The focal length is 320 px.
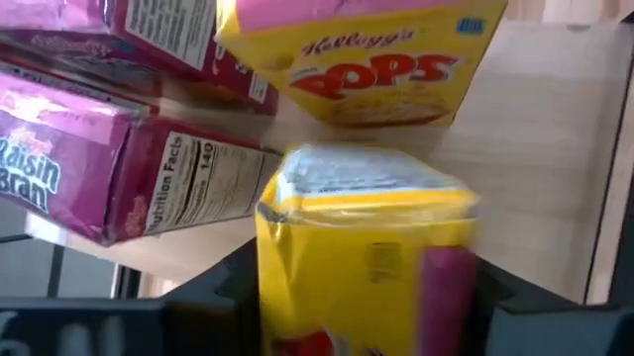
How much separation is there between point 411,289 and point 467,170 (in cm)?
13.7

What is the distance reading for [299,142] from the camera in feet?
0.686

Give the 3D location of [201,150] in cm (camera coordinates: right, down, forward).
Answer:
(-4.3, -1.1, 11.6)

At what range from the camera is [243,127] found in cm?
22.1

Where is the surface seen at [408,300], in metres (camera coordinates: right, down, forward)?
(0.017, 0.023, 0.062)

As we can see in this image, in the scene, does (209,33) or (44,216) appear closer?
(44,216)

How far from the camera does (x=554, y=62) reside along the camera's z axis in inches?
6.64

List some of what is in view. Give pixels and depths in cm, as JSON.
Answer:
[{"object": "yellow cereal box", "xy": [367, 258], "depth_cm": 6.1}]

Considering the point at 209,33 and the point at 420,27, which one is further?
the point at 209,33

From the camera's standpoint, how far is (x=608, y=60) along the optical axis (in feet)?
0.530

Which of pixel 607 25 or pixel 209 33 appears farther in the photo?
pixel 607 25

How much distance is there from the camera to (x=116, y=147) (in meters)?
0.090

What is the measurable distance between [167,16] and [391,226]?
0.107 m

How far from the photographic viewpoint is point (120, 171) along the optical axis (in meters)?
0.092

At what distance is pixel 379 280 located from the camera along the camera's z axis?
62 millimetres

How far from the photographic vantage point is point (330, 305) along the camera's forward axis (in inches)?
2.46

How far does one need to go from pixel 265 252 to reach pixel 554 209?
0.169 metres
